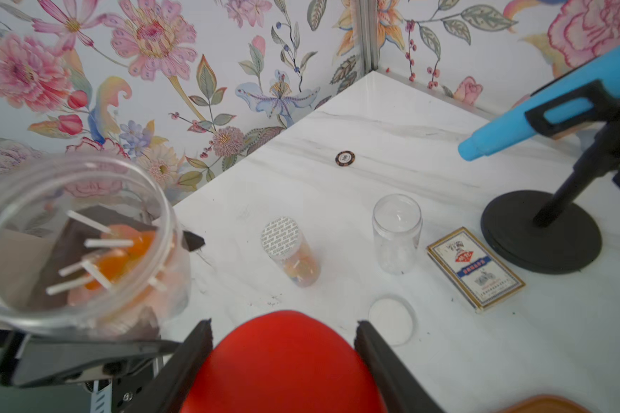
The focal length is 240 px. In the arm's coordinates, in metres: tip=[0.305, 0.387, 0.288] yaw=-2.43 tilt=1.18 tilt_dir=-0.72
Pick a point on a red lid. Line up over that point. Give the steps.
Red lid: at (282, 367)
Spot straight below the gripper: (285, 339)
Offset right in the image ~ 0.004 m
Offset up in the image ~ -0.011 m
Image right, in the arm's axes = (cos(yaw), sin(yaw)) = (cos(-2.43), sin(-2.43)) = (-0.757, -0.653)
Image up, in the arm's axes = (-sin(yaw), cos(yaw)) = (0.653, -0.757)
Move = offset right * image right + offset up * image up = 0.004 * (-0.757, -0.653) + (-0.011) * (0.653, -0.757) = (-0.010, 0.006) m
Goal = tip + move = (0.305, 0.387) + (-0.010, 0.006) = (0.295, 0.393) m
Length of the move = sqrt((-0.010)**2 + 0.006**2) = 0.012 m
Lined up before the move (within 0.02 m)? 0.012 < 0.02, so yes
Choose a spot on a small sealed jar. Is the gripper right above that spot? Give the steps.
Small sealed jar: at (291, 254)
Spot straight below the gripper: (285, 339)
Offset right in the image ~ -0.046 m, after correcting for the viewing angle (in raw pixels, the point is right of the landing spot)
Offset up in the image ~ 0.126 m
Image right, in the arm's axes = (cos(yaw), sin(yaw)) = (cos(-2.43), sin(-2.43)) = (-0.757, -0.653)
Image up, in the arm's axes = (-sin(yaw), cos(yaw)) = (0.653, -0.757)
Move = offset right * image right + offset up * image up = -0.046 * (-0.757, -0.653) + 0.126 * (0.653, -0.757) = (0.117, -0.065) m
Goal = tip + move = (0.305, 0.387) + (0.117, -0.065) = (0.422, 0.322) m
Length of the move = sqrt(0.117**2 + (-0.065)**2) = 0.134 m
Lined up (within 0.02 m)? 0.134 >= 0.02, so no
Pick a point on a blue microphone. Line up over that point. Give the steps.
Blue microphone: at (508, 133)
Spot straight below the gripper: (285, 339)
Offset right in the image ~ 0.197 m
Offset up in the image ~ 0.181 m
Image right, in the arm's axes = (cos(yaw), sin(yaw)) = (cos(-2.43), sin(-2.43)) = (-0.757, -0.653)
Image up, in the arm's axes = (-sin(yaw), cos(yaw)) = (0.653, -0.757)
Move = offset right * image right + offset up * image up = 0.197 * (-0.757, -0.653) + 0.181 * (0.653, -0.757) = (-0.031, -0.266) m
Goal = tip + move = (0.305, 0.387) + (-0.031, -0.266) = (0.274, 0.121) m
Length of the move = sqrt((-0.031)**2 + (-0.266)**2) = 0.268 m
Lined up before the move (within 0.02 m)? 0.268 >= 0.02, so no
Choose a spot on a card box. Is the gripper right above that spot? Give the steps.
Card box: at (473, 268)
Spot straight below the gripper: (285, 339)
Offset right in the image ~ 0.172 m
Offset up in the image ~ 0.116 m
Image right, in the arm's axes = (cos(yaw), sin(yaw)) = (cos(-2.43), sin(-2.43)) = (-0.757, -0.653)
Image up, in the arm's axes = (-sin(yaw), cos(yaw)) = (0.653, -0.757)
Move = offset right * image right + offset up * image up = 0.172 * (-0.757, -0.653) + 0.116 * (0.653, -0.757) = (-0.054, -0.200) m
Goal = tip + move = (0.305, 0.387) + (-0.054, -0.200) = (0.251, 0.187) m
Length of the move = sqrt((-0.054)**2 + (-0.200)**2) = 0.207 m
Lined up (within 0.02 m)? 0.207 >= 0.02, so no
